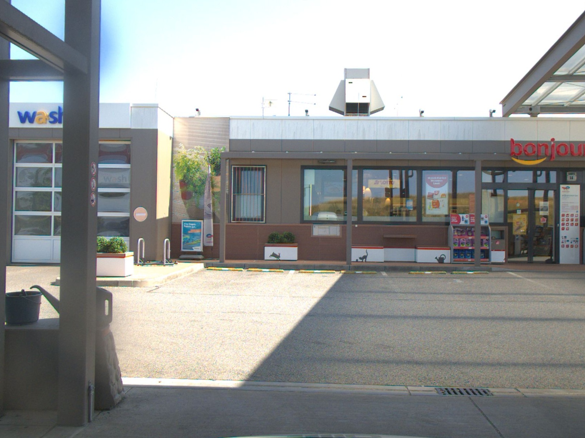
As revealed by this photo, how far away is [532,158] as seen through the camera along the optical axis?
16.7 m

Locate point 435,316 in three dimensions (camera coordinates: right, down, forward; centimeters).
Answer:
(225, 146, 926)

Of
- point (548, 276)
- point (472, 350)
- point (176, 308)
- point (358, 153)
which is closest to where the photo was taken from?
point (472, 350)

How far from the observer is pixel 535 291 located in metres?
12.2

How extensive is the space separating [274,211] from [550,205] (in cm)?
867

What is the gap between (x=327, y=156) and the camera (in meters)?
17.0

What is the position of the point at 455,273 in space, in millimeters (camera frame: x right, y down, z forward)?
(4334, 1399, 15667)

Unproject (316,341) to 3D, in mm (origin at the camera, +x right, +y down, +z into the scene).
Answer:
(293, 1440, 7250)

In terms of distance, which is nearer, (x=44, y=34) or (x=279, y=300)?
(x=44, y=34)

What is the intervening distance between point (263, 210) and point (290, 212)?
0.86 metres

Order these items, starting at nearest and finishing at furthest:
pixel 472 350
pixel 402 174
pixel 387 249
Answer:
1. pixel 472 350
2. pixel 387 249
3. pixel 402 174

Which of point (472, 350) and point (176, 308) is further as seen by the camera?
point (176, 308)

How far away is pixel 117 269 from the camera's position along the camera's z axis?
12787mm

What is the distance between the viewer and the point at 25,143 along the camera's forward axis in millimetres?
17597

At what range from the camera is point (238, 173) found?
21543 millimetres

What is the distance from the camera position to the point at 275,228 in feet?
61.2

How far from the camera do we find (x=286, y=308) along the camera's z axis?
10.0 meters

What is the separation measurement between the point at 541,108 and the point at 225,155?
9999mm

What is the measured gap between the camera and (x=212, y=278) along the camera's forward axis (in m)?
14.3

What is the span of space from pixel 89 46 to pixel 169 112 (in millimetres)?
14444

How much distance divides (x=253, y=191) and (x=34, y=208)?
7.51 meters

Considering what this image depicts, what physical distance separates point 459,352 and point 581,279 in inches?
358

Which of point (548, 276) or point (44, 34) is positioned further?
point (548, 276)
